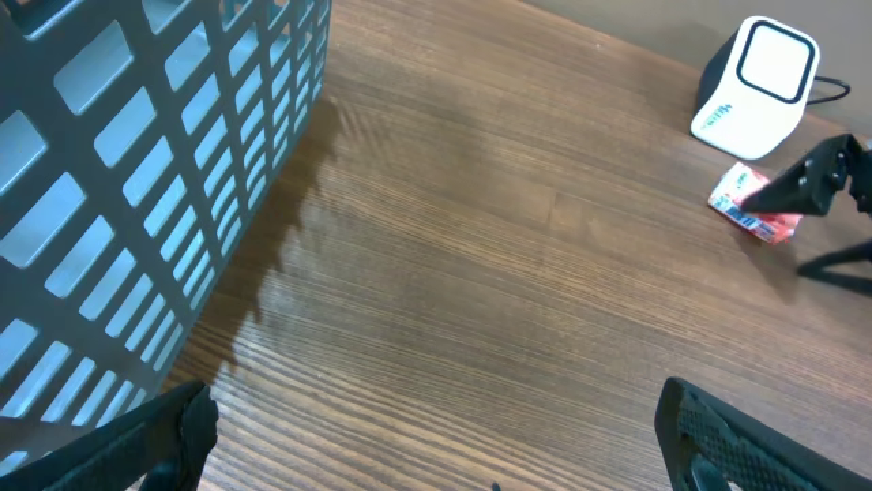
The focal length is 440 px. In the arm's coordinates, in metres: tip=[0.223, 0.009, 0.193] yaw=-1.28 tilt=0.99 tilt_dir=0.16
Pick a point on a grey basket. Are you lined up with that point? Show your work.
Grey basket: at (161, 89)
Where the gripper would land if it went straight down: (368, 463)
Error right in the image ≈ -0.088 m
Error up in the image ≈ 0.096 m
Image right, in the arm's axes = (cos(yaw), sin(yaw)) = (cos(-1.28), sin(-1.28)) = (0.287, -0.958)
Image up, in the arm's axes = (-sin(yaw), cos(yaw)) = (0.958, 0.287)
Move = error right · image right + error up · image up = -0.088 · (0.287, -0.958) + 0.096 · (0.958, 0.287) = (0.067, 0.112) m
Target = tip + move = (0.223, 0.009) + (0.067, 0.112) = (0.290, 0.121) m
Length of the move = √(0.067² + 0.112²) = 0.131 m
Lined up (within 0.02 m)? 0.131 ≥ 0.02, so no
